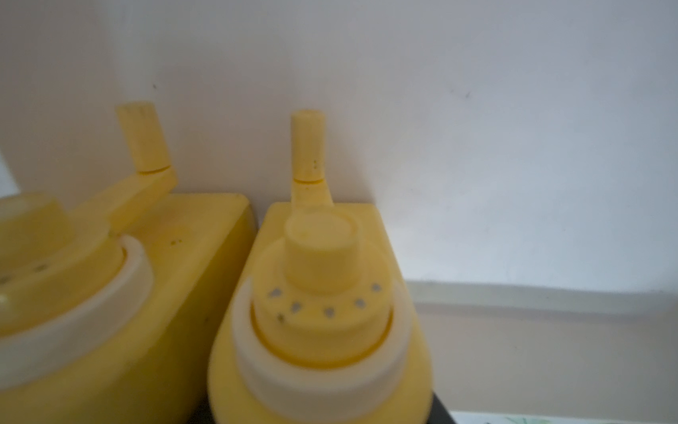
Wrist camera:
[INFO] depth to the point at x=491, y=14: 87mm.
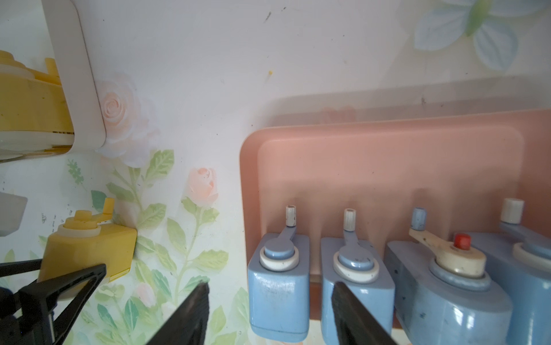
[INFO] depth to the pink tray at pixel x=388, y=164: 198mm.
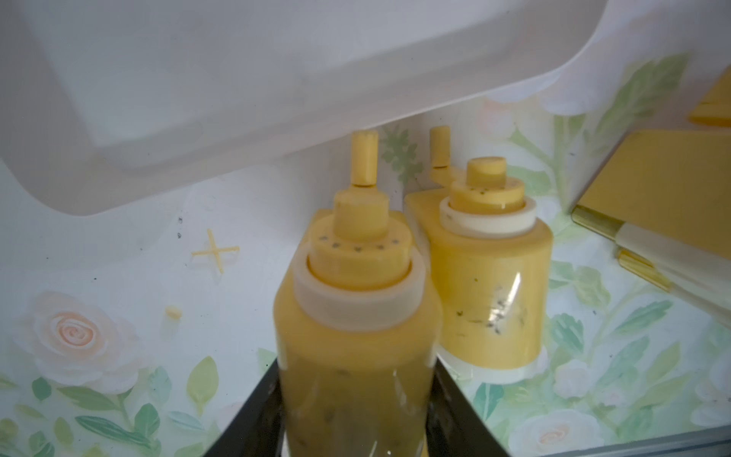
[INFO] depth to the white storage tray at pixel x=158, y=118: 149mm.
